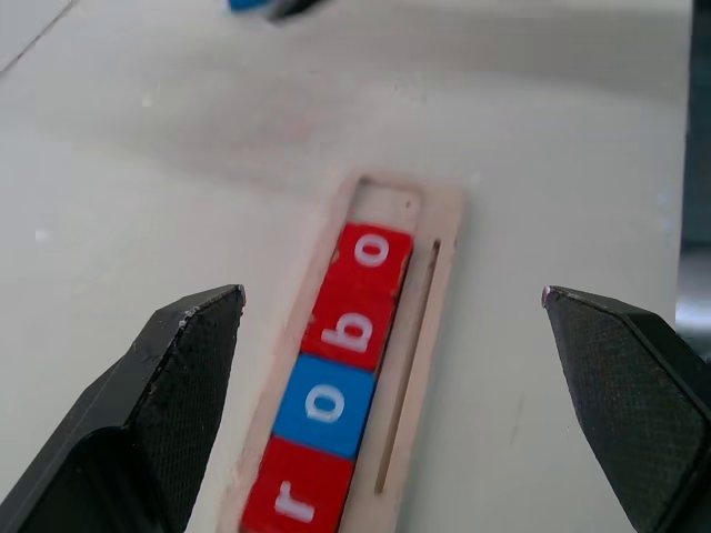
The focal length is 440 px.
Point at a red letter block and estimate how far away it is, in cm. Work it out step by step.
Pixel: (300, 489)
Opposite edges: (255, 483), (341, 510)
Span in the image = √((341 - 255)² + (510 - 483)²) = 90 px
Real span ≈ 3.0 cm
Depth = focal length · real span / span in the image = 440 · 3.0 / 90 = 14.7 cm
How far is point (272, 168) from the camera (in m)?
0.22
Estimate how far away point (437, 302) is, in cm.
18.2
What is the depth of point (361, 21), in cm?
26.7
